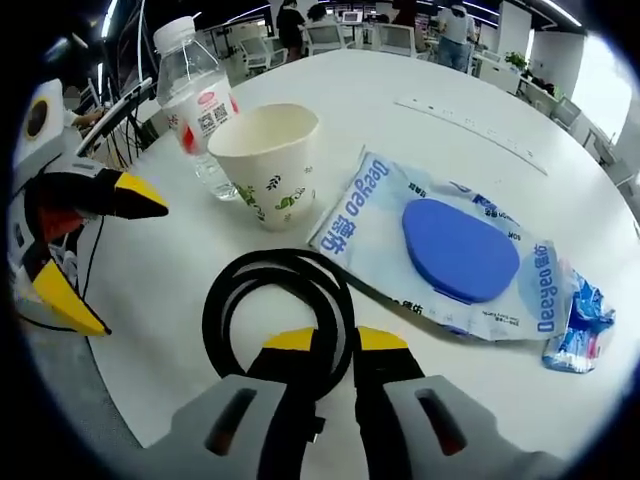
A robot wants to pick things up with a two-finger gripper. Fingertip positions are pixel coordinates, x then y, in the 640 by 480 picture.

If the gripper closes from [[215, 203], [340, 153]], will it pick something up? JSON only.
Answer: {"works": true}

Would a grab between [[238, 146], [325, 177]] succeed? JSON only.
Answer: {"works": false, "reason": "blocked"}

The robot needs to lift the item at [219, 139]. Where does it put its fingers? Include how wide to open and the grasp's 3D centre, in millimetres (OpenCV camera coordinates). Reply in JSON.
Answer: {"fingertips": [[213, 183], [328, 141]], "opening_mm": 90, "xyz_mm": [-44, -52, 138]}

